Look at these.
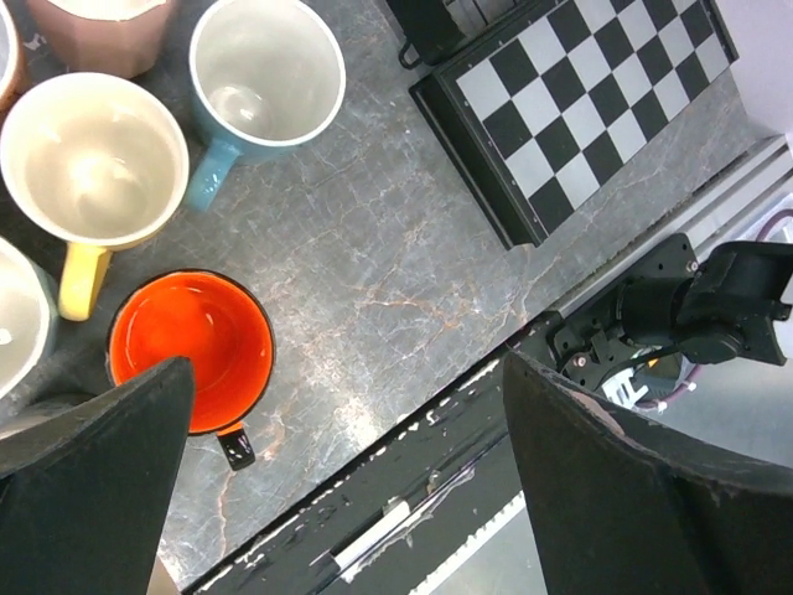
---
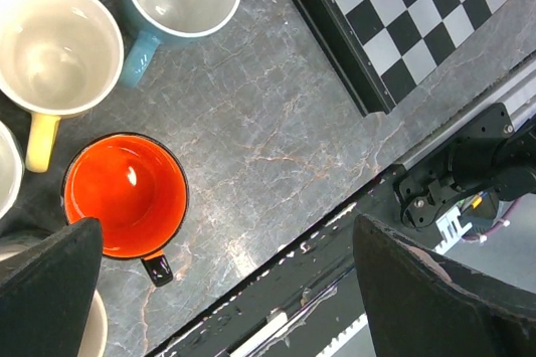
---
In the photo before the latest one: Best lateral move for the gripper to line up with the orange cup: left.
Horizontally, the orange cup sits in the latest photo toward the left.
